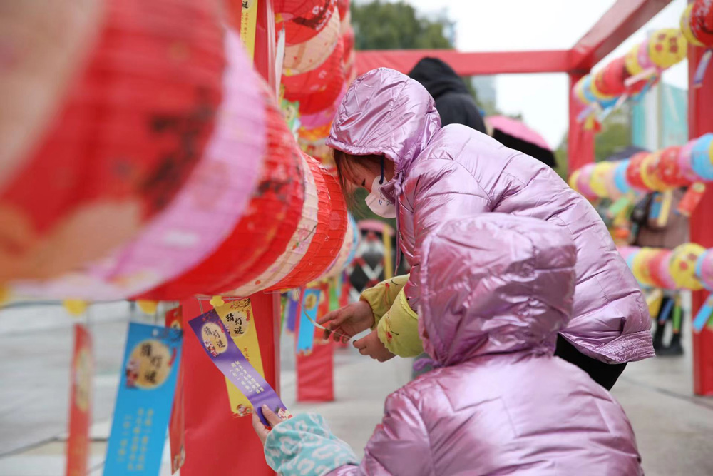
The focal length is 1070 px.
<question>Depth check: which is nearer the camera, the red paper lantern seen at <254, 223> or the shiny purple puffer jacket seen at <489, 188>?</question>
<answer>the red paper lantern</answer>
